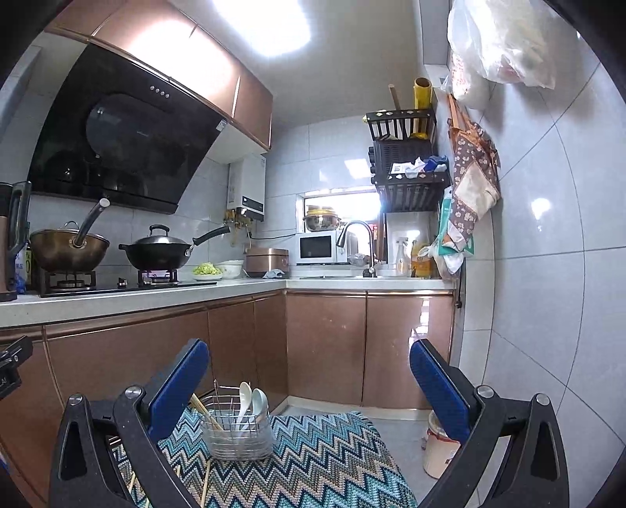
Prompt: Given the sink tap near column 372, row 245 and the counter near column 137, row 294, return the one closer to the camera. Reply in plain English.
Response: The nearer one is the counter.

Prompt: What's the distance from my viewpoint to the point at column 234, row 136? Reply in plain English.
Response: Its depth is about 121.0 cm.

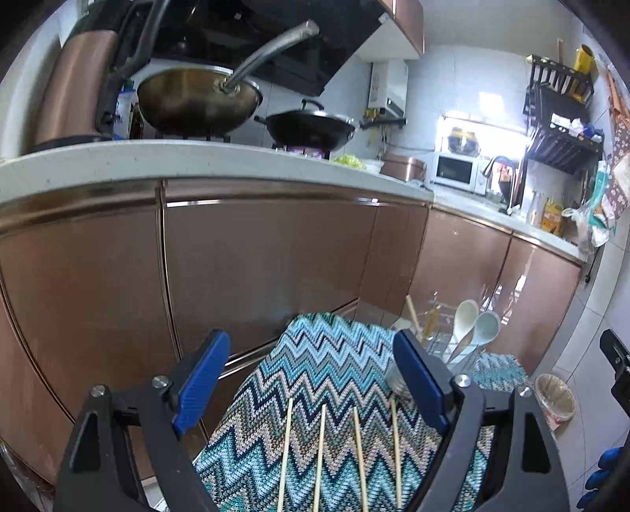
Prompt: Given the point at column 242, row 229 and the point at column 495, row 178, return the one closer to the camera. Reply in plain English.
Response: The nearer one is the point at column 242, row 229.

Prompt: What's the distance from my viewpoint to the point at column 464, row 319? Reply in plain English.
Response: Its depth is about 33.5 cm.

